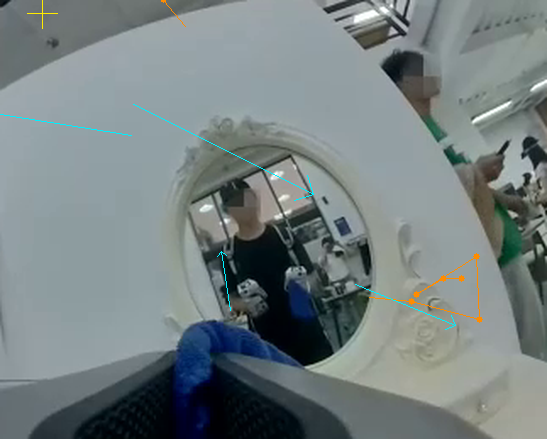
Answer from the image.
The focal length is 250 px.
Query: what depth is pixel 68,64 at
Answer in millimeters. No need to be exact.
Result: 786
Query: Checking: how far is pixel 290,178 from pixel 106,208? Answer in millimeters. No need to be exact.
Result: 505
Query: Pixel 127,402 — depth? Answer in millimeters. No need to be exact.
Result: 55
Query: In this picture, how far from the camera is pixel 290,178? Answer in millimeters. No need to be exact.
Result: 586
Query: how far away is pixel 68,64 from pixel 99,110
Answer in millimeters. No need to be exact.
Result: 440
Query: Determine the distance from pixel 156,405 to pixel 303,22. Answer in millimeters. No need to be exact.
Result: 903
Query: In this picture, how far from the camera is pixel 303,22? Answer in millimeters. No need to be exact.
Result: 682
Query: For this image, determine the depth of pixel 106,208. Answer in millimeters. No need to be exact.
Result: 610
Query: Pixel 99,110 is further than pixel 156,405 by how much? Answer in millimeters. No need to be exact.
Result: 622
